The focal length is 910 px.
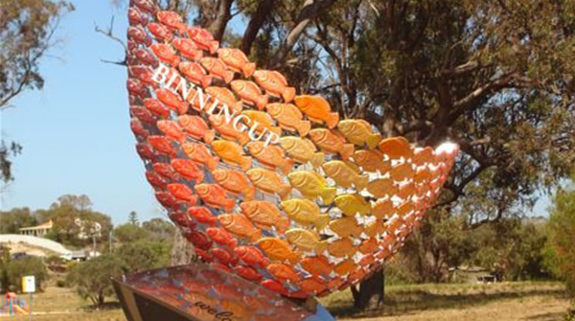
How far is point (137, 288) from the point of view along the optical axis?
9.58m

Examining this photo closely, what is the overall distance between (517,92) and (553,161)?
593 cm

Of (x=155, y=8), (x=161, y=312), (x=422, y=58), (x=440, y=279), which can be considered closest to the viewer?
(x=161, y=312)

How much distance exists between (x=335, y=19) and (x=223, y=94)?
57.7 feet

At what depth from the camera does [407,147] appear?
10445 mm

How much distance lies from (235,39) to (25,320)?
11801mm

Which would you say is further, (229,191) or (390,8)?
(390,8)

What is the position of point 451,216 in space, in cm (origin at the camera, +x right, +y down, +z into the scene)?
(666, 225, 3709)

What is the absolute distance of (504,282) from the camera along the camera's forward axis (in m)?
45.2

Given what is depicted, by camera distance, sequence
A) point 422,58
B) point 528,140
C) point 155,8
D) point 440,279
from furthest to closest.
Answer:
point 440,279, point 422,58, point 528,140, point 155,8

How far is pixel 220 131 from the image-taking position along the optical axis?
9.99 meters

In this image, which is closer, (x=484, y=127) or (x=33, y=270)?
(x=484, y=127)

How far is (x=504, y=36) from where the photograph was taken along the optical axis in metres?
22.4

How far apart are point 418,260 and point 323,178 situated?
35.6 m

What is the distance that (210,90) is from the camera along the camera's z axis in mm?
10336

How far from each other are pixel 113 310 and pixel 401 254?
1958cm

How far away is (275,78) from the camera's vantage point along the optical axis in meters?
10.5

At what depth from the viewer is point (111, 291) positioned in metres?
35.1

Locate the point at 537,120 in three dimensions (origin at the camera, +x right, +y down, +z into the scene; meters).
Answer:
(6.82, -1.10, 24.98)

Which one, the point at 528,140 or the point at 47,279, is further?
the point at 47,279

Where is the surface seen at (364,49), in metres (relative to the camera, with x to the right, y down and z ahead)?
(2.22, -3.20, 26.38)

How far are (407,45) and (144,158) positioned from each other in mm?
16818

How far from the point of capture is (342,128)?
10.1 m
